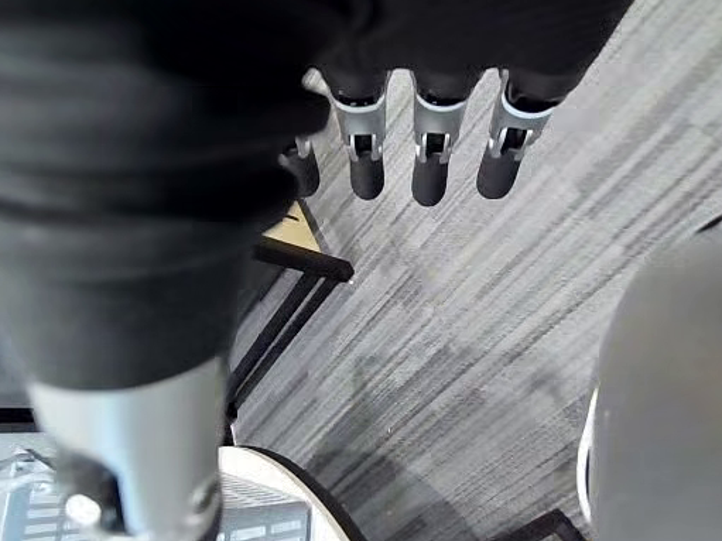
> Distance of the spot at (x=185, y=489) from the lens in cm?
9.6cm
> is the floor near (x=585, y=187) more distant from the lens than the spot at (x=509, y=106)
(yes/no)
yes
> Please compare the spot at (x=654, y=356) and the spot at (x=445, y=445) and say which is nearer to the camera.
the spot at (x=654, y=356)
